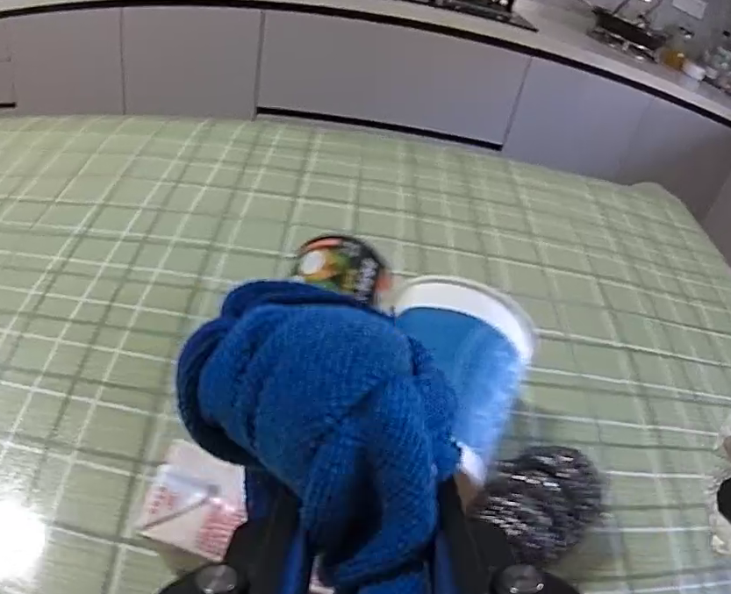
<question>Taking depth into account, what's the distance between point (294,542) and point (426,504) (inches)? Digits only.</question>
<answer>1.0</answer>
<question>Which lies at the greater depth: point (681,35) or point (114,397)?</question>
<answer>point (681,35)</answer>
<question>Out of point (294,542) and point (79,80), which is closer in?</question>
<answer>point (294,542)</answer>
<question>Would point (328,90) be farther from the viewpoint than point (426,504)?</question>
<answer>Yes.</answer>
<question>Judging from the image, how far is point (328,90) from point (147,223) (inches)? Digits only.</question>
<answer>49.7</answer>
<question>Please compute the straight-line distance between point (681,35) and point (114,397). (in inches) Digits only.</question>
<answer>88.0</answer>
